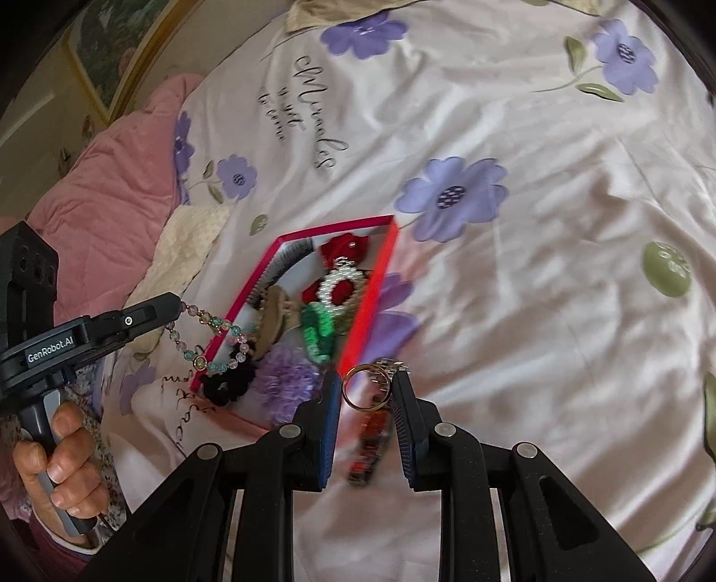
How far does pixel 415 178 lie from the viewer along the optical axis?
1.244ft

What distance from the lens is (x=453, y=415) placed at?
0.600 ft

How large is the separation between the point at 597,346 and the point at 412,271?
0.700ft

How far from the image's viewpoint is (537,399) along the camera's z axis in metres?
0.156

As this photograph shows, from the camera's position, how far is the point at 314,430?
0.266 feet

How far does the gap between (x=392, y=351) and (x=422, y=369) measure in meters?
0.038

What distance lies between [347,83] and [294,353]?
462 mm

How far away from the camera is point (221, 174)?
618mm

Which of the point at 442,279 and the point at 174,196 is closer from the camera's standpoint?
the point at 442,279

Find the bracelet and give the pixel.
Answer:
(210, 340)

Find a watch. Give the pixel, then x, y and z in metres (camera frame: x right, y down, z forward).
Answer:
(372, 443), at (0.007, 0.110, 0.202)

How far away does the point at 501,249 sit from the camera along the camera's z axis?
262 mm

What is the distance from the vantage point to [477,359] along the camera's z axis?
203 mm

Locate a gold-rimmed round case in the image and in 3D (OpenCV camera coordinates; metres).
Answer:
(365, 387), at (0.002, 0.074, 0.246)

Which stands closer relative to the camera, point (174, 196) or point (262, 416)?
point (262, 416)

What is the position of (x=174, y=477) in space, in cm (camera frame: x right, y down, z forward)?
(-5.1, 4.6, 5.0)

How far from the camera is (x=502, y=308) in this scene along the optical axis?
222mm

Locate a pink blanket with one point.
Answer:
[112, 193]

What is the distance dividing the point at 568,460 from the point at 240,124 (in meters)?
0.762

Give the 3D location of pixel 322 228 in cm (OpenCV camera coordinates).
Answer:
(-6.1, -11.9, 40.1)

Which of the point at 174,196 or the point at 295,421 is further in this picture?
the point at 174,196
